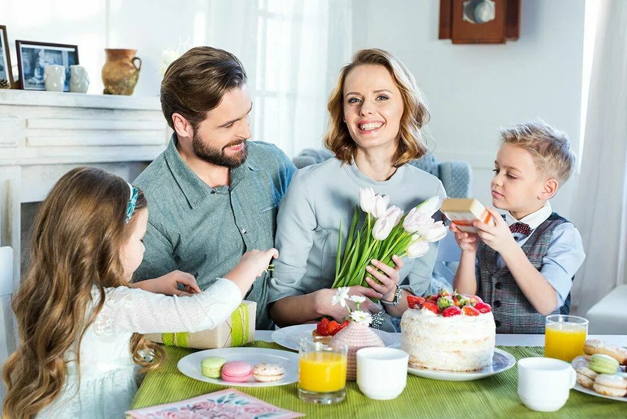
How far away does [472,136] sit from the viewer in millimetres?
4773

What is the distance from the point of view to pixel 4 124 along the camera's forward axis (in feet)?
9.23

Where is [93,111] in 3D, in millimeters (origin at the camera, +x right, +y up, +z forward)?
(-931, 413, 3254)

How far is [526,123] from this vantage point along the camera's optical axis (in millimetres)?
2020

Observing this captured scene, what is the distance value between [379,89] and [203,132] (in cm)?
51

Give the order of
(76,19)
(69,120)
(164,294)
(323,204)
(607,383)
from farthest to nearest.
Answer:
(76,19), (69,120), (323,204), (164,294), (607,383)

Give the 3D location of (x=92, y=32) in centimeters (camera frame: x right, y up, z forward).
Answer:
(-111, 89, 387)

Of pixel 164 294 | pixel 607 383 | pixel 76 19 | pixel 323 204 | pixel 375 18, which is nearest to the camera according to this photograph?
pixel 607 383

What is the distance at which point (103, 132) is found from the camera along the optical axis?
3324mm

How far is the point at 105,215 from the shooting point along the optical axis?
148 cm

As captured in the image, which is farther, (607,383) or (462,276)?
(462,276)

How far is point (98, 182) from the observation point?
149 centimetres

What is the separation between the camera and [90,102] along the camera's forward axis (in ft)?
10.5

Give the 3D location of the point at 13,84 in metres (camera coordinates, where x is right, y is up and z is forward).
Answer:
(-1.20, 0.50, 3.09)

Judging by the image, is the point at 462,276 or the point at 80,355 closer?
the point at 80,355

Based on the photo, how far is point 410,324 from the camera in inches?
58.0

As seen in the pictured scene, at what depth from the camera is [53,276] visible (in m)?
1.48

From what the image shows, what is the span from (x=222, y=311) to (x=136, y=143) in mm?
2201

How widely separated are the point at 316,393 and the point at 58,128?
6.98ft

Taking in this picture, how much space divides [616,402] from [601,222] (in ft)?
10.0

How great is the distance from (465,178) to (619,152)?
98cm

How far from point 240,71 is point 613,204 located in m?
2.72

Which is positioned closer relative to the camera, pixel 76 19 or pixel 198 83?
pixel 198 83
